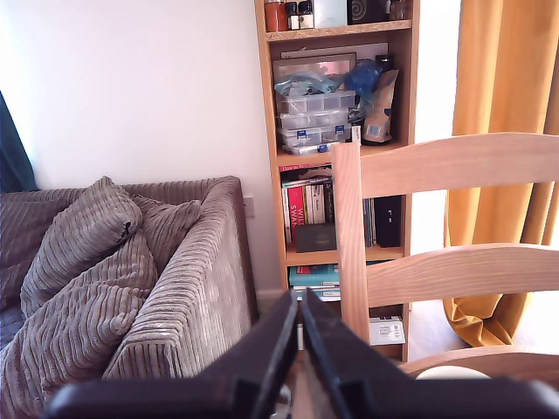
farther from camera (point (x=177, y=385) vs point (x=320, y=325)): point (x=320, y=325)
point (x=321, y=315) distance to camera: 0.107 metres
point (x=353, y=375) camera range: 0.076 metres
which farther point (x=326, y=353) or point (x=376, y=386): point (x=326, y=353)
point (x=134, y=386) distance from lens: 0.057 metres
